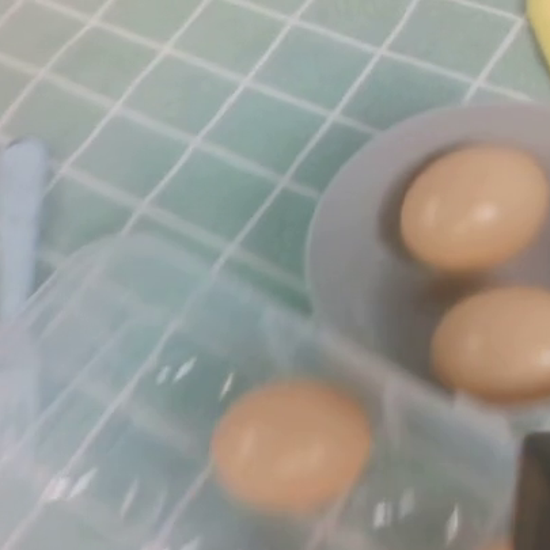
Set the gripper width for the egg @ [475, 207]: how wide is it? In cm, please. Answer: Around 4.7 cm.
